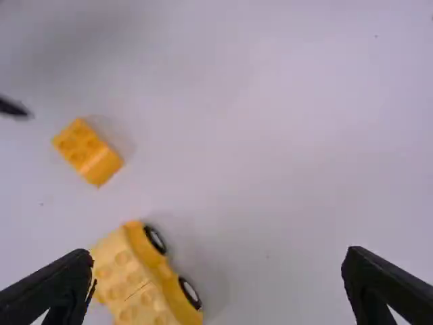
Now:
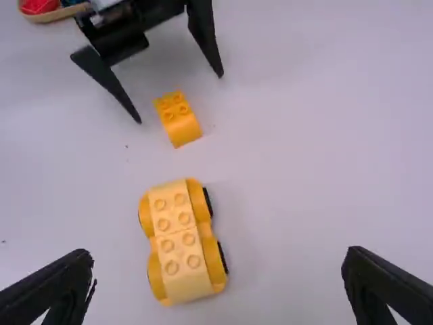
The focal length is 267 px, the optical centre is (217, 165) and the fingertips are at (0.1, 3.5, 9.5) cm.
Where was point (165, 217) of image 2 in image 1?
[113, 285]
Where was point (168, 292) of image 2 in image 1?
out of view
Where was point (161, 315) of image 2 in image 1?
out of view
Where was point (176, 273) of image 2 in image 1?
out of view
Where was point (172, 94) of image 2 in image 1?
[71, 128]
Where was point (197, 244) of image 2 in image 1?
[158, 299]
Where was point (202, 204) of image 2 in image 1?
[149, 247]
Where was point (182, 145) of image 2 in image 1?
[103, 184]
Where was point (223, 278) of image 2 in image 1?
[197, 318]
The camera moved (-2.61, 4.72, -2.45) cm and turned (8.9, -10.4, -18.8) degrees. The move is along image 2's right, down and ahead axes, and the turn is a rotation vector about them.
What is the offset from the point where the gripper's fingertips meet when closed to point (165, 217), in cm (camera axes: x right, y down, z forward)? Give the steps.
In image 1: (113, 285)
Lens distortion: small
Without the rotation = (113, 285) rotated by (-8.9, 10.4, 18.8) degrees = (120, 294)
Disparity in y = 294 - 217 = 77 px
Pixels from centre = 294 - 165 = 129 px
Depth = (focal length * move down - pixels from centre * move ahead) / disparity = (267 * 4.72 - 129 * (-2.45)) / 77 = (1260.24 - (-316.05)) / 77 = 1576.29 / 77 = 20.5 cm
Right of the camera = (x - centre x) * depth / focal length = (165 - 217) * 20.5 / 267 = -4.0 cm
Down from the camera = (y - centre y) * depth / focal length = (217 - 165) * 20.5 / 267 = 4.0 cm
From the fingertips = (right, down, depth) - fingertips = (-4.0, 4.0, 20.5) - (0.1, 3.5, 9.5) = (-4.1, 0.5, 11.0) cm
Between the fingers? no
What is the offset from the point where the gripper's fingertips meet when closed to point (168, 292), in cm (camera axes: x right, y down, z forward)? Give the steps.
In image 1: out of view, so can't triangulate
Depth: about 18.6 cm
Right of the camera = (x - centre x) * depth / focal length = (168 - 217) * 18.6 / 267 = -3.4 cm
Down from the camera = (y - centre y) * depth / focal length = (292 - 165) * 18.6 / 267 = 8.8 cm
From the fingertips = (right, down, depth) - fingertips = (-3.4, 8.8, 18.6) - (0.1, 3.5, 9.5) = (-3.5, 5.3, 9.1) cm
Between the fingers? no
